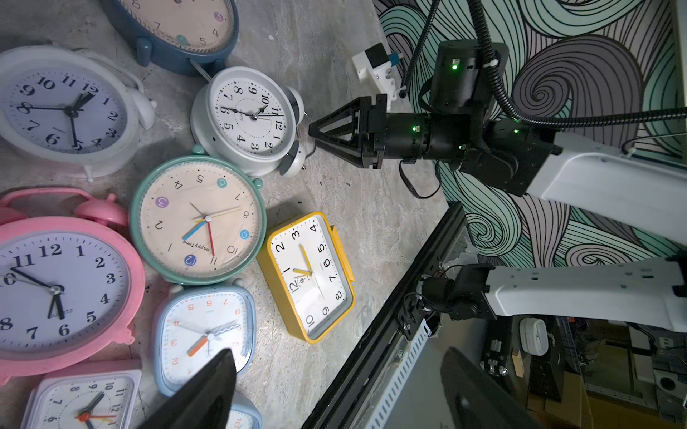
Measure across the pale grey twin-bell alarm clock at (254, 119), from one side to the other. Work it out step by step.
True span ≈ 11.2 cm
Edges: (232, 163), (274, 81)
Span in the image = √((274 − 232)² + (163 − 81)²) = 92 px
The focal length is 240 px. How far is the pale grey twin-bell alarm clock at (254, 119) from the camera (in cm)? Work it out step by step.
Depth = focal length × true span ÷ span in the image = 240 × 11.2 ÷ 92 = 29.2 cm
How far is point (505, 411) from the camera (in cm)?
6.2
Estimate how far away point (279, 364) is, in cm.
31.9
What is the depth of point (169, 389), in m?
0.221
